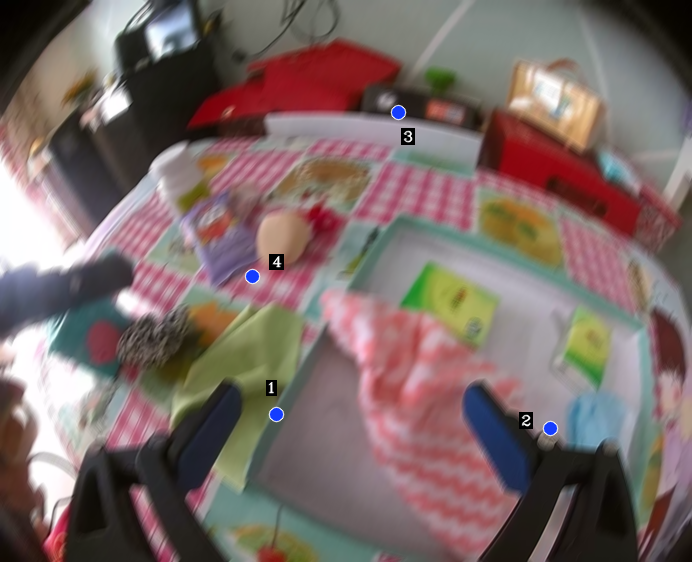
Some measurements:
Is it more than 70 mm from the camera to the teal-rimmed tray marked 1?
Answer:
yes
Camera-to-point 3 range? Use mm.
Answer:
336 mm
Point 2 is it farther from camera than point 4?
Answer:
no
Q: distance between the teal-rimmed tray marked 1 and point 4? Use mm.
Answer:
137 mm
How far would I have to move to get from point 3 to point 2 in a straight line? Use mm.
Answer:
450 mm
